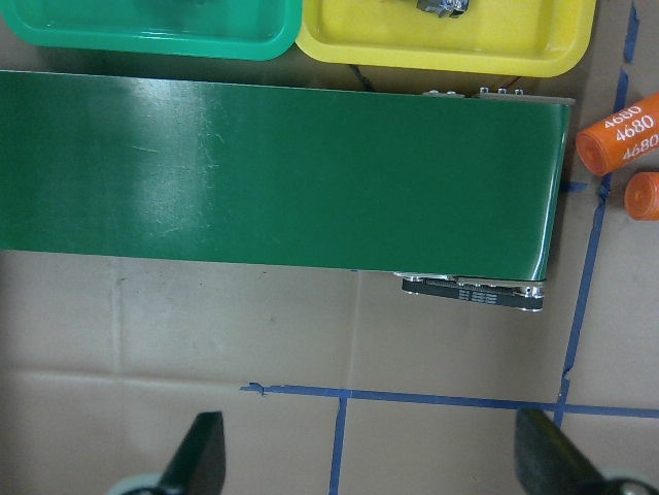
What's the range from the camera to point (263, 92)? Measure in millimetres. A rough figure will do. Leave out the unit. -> 384
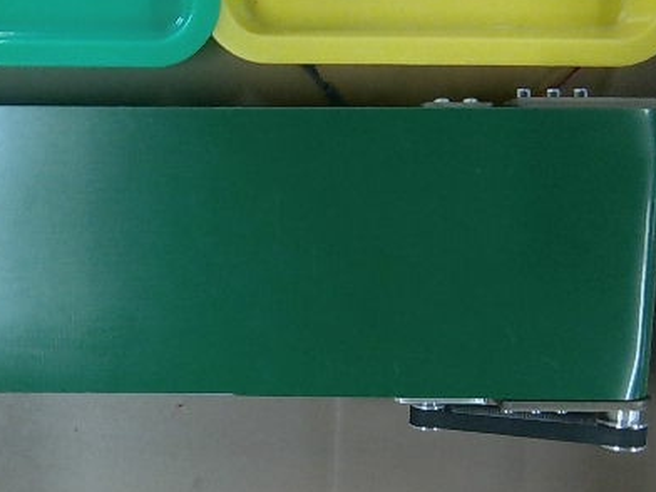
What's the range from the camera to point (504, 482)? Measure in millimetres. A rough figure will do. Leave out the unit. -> 492
